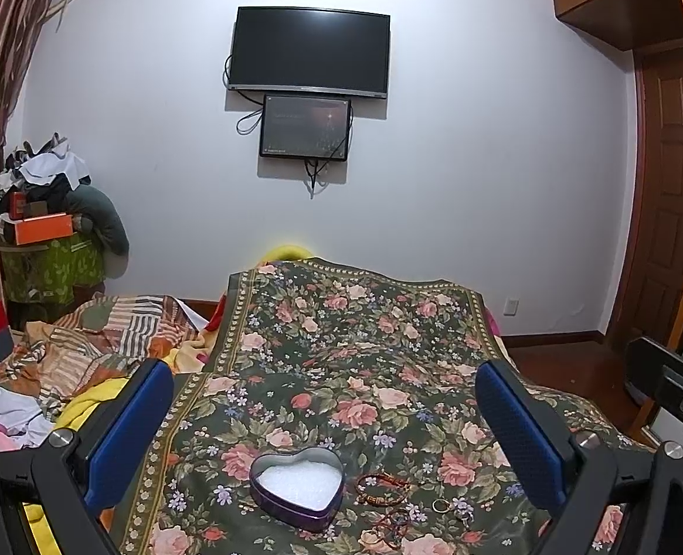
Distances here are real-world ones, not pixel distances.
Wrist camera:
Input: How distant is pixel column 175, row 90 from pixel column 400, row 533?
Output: 72.1 in
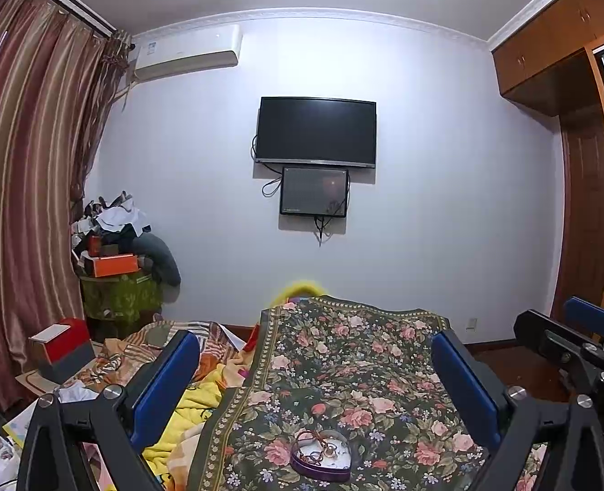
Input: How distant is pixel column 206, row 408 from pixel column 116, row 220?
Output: 53.8 in
